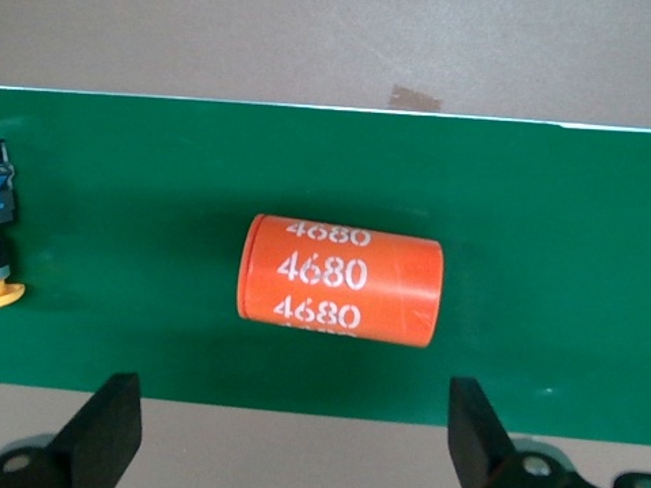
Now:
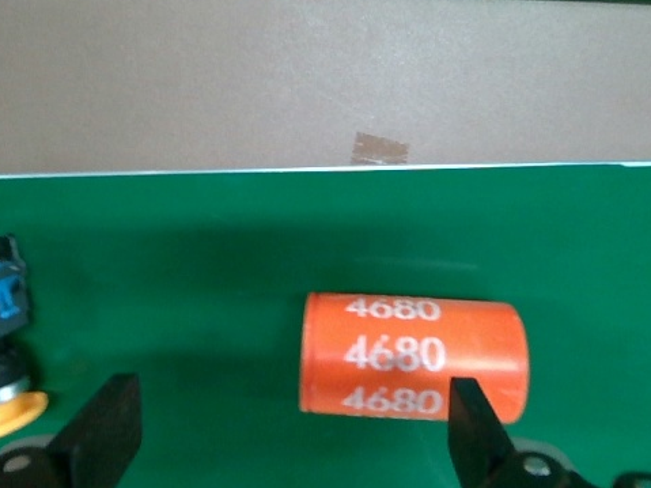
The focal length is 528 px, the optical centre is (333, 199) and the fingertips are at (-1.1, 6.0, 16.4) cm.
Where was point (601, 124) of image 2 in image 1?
[629, 97]
